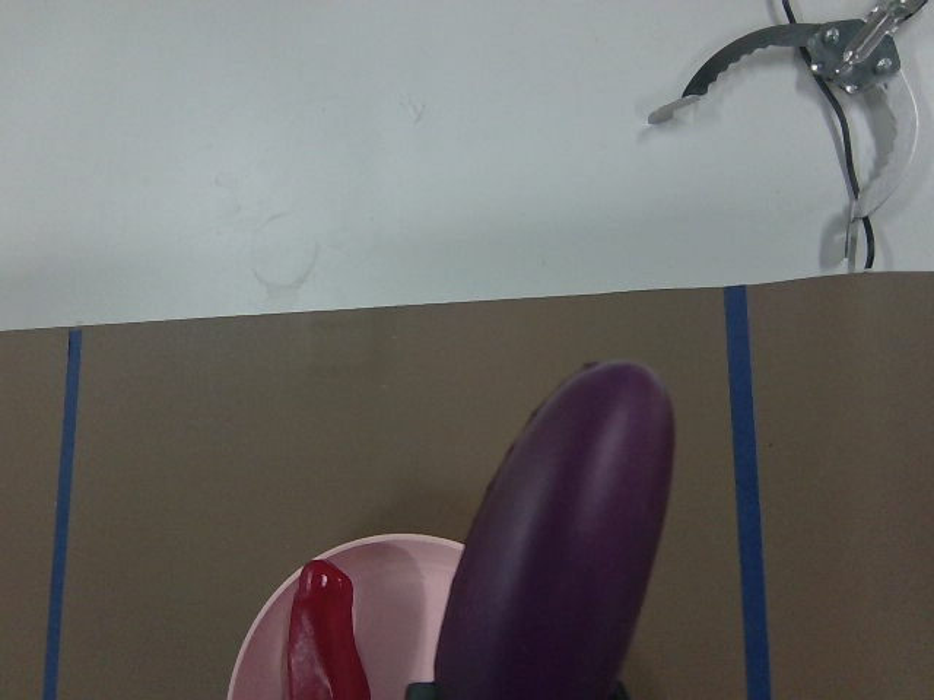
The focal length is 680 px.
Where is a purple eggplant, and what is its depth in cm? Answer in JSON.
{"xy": [549, 584], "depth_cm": 12.3}
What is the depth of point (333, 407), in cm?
38.7
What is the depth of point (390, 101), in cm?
51.5
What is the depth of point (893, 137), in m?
0.409
